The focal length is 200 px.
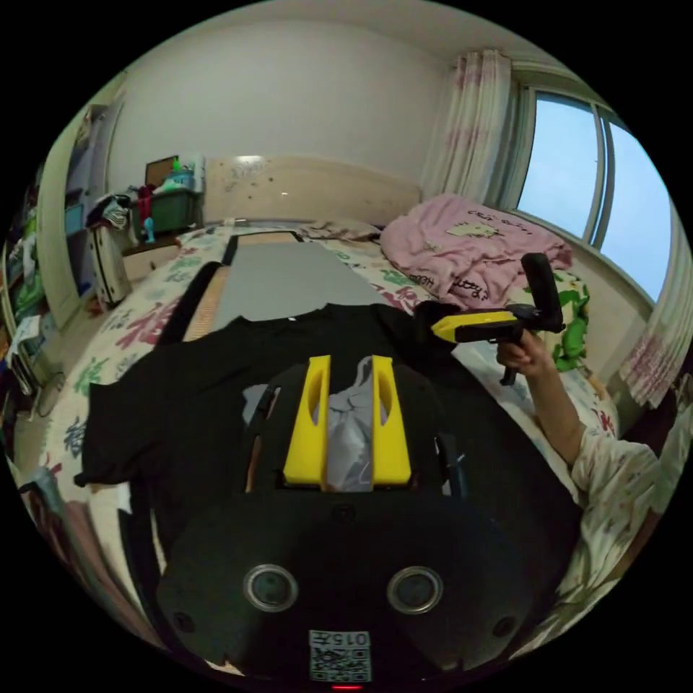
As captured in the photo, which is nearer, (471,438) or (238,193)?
(471,438)

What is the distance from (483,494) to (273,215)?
1.89 meters

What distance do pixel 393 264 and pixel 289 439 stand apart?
0.97m

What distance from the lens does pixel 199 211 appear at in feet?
3.60

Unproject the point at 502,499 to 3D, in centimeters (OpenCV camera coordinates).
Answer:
(19.4, 18.5, 17.1)

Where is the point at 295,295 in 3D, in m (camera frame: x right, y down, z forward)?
(-0.134, -0.145, 0.487)

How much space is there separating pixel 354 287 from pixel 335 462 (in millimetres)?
493

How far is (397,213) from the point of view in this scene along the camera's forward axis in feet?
5.39

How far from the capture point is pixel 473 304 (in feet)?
2.05

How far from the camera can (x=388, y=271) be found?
0.78m

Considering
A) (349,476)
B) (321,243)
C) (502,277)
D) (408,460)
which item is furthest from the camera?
(321,243)

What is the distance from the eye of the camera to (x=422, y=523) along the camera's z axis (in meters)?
0.04

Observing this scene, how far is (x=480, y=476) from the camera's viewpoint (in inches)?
7.79

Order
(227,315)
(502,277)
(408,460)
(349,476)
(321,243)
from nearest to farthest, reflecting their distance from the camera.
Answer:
1. (408,460)
2. (349,476)
3. (227,315)
4. (502,277)
5. (321,243)

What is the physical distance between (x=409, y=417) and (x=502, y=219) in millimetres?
1140

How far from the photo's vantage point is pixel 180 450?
0.551ft

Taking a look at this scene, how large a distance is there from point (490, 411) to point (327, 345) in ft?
1.00

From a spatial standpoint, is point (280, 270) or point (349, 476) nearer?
point (349, 476)

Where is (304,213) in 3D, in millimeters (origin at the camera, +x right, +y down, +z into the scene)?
(-361, -1151, 1415)

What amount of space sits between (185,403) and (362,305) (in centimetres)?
39.6

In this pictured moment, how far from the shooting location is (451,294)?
0.67 m

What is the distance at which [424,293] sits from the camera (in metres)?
0.68

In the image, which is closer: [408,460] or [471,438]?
[408,460]
